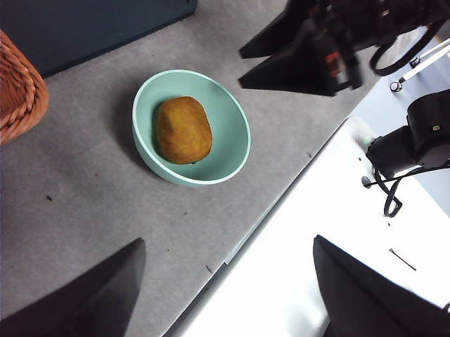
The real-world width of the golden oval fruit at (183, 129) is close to 5.4 cm.
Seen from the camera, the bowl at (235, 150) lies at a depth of 33.8 cm.
